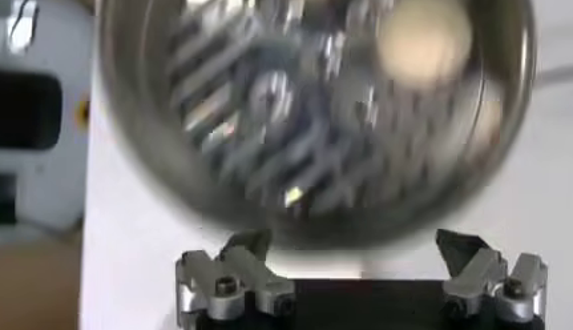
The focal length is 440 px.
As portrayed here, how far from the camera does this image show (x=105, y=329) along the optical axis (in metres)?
0.504

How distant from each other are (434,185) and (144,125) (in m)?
0.221

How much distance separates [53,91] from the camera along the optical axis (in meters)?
0.984

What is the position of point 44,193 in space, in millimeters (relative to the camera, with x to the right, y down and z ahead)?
(-515, 59, 999)

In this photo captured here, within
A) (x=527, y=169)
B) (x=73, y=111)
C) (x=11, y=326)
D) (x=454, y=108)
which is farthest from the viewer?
(x=11, y=326)

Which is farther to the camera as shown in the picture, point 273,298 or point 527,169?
point 527,169

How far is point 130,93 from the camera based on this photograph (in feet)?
1.058

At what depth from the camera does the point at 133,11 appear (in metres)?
0.335

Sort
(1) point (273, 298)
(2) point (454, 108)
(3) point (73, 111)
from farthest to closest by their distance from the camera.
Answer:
1. (3) point (73, 111)
2. (2) point (454, 108)
3. (1) point (273, 298)

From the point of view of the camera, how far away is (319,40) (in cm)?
35.1

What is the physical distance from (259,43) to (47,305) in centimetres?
116.3

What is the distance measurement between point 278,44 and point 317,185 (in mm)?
119

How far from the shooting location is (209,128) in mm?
356

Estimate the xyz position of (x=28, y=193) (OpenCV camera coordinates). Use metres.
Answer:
(-0.546, 0.058, 0.995)

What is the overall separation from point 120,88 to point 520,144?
0.437 meters

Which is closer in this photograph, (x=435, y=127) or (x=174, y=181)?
(x=174, y=181)

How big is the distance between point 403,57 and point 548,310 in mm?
379

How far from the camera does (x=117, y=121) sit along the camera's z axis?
0.944ft

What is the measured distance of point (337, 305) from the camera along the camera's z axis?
15.3 centimetres

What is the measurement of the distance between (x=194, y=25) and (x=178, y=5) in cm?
2.1

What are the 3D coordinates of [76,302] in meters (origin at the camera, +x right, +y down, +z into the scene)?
(-0.547, 0.358, 1.234)

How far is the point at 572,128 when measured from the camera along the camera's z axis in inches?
19.35

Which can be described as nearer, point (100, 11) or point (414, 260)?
point (100, 11)
